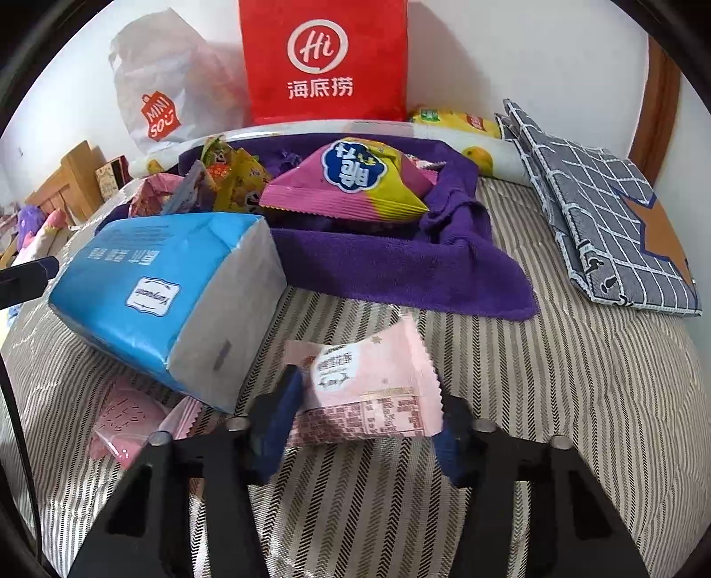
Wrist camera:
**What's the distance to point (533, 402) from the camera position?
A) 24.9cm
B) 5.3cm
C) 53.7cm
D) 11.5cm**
D

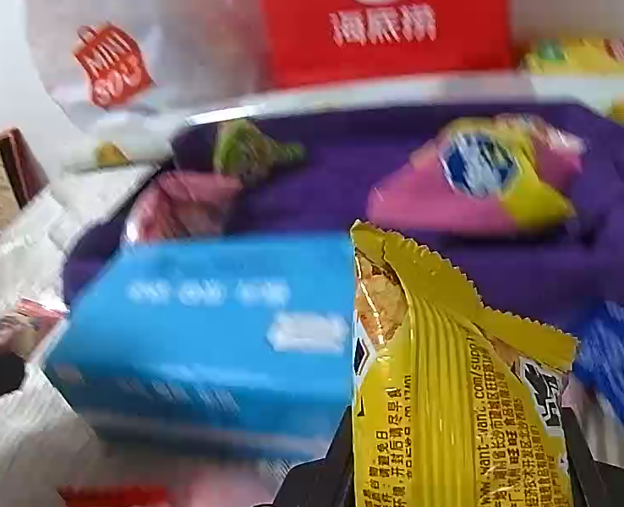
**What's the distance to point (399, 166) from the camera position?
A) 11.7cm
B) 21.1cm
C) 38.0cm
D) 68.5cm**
C

